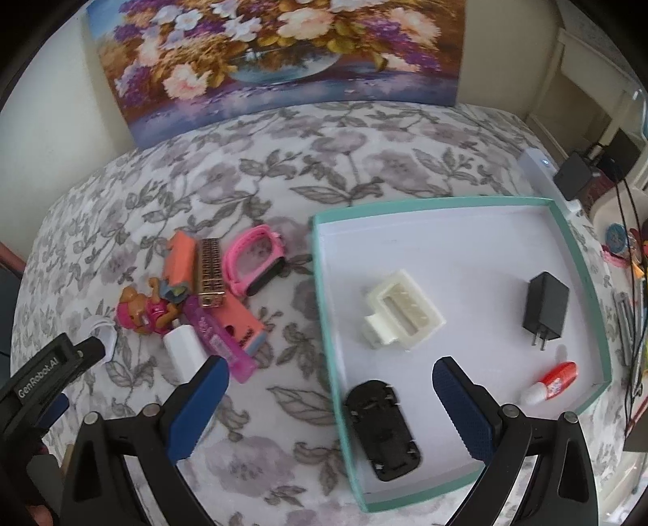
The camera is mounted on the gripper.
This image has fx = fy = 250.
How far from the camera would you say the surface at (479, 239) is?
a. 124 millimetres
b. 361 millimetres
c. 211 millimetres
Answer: c. 211 millimetres
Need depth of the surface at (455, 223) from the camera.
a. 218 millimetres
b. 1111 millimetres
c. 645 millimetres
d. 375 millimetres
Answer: a. 218 millimetres
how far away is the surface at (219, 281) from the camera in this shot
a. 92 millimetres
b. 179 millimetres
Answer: b. 179 millimetres
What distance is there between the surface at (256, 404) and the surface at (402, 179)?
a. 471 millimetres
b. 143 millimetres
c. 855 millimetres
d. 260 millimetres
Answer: d. 260 millimetres
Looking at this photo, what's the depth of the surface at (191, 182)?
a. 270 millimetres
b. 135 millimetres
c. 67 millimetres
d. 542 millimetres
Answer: a. 270 millimetres
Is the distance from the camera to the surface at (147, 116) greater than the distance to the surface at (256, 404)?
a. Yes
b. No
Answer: a. Yes
